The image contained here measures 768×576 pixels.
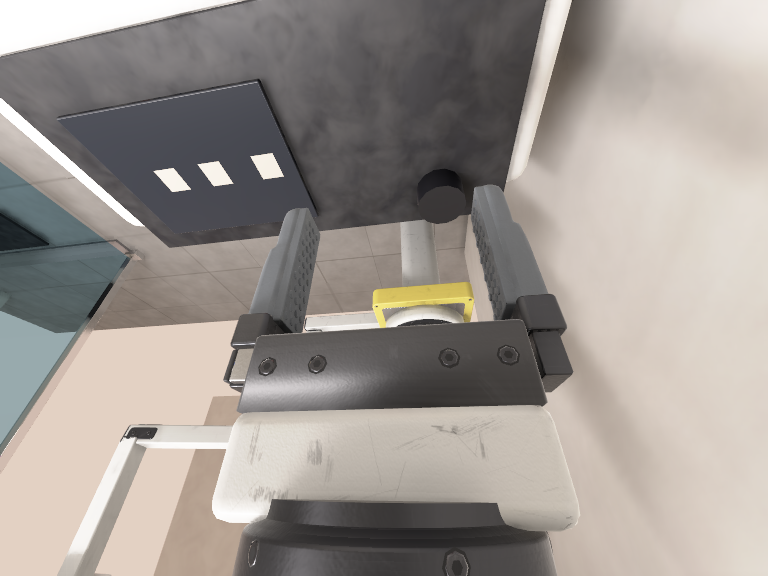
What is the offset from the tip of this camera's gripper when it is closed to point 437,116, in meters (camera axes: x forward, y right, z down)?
(0.232, 0.064, -0.180)

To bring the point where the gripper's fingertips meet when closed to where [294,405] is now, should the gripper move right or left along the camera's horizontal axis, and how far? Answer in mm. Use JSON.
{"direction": "left", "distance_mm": 23}

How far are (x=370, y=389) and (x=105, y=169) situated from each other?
0.575m

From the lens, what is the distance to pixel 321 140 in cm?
38.4

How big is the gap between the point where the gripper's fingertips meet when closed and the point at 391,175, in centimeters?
32.9

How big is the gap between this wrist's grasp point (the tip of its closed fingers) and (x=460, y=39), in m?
0.290

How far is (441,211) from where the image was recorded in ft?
1.413

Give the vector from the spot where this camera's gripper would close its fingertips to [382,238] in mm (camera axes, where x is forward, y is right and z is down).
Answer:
(1642, -12, -271)

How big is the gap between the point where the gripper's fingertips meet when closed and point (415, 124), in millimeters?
299

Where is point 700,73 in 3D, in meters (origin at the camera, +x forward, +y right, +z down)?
(0.284, 0.312, -0.212)

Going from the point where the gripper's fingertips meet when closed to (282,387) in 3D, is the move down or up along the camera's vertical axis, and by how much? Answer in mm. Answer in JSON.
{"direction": "down", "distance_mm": 57}

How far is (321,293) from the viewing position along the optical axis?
2.278m

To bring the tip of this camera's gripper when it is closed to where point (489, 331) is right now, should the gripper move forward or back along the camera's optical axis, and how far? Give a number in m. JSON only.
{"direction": "back", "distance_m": 0.058}

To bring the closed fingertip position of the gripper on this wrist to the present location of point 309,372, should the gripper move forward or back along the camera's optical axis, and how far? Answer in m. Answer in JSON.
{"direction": "back", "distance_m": 0.057}

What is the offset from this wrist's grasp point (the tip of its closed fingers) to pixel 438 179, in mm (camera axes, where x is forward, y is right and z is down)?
(278, 74, -119)

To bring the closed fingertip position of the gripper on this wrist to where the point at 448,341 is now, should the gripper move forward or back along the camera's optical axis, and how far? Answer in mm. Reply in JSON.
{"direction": "back", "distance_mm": 58}

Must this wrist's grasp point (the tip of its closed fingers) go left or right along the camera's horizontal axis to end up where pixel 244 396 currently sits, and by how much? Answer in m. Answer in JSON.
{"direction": "left", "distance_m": 0.036}

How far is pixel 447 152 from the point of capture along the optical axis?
0.397m

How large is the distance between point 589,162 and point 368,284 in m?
1.767
